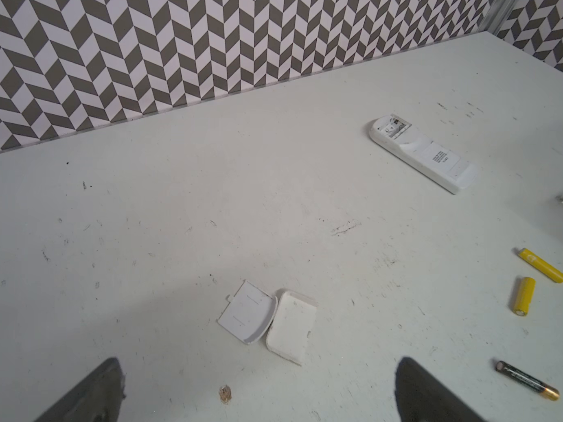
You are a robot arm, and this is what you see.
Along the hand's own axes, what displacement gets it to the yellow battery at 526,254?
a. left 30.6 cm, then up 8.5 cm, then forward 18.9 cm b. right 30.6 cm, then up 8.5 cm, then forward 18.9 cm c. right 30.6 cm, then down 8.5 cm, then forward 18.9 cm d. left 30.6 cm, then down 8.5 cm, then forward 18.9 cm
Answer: c.
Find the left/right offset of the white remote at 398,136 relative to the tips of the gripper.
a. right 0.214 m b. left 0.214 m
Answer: a.
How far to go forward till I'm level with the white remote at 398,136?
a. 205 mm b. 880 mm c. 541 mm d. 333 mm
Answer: d.
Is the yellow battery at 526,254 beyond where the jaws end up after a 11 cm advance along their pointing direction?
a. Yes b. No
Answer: a.
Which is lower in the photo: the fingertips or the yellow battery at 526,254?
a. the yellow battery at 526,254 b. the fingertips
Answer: b.
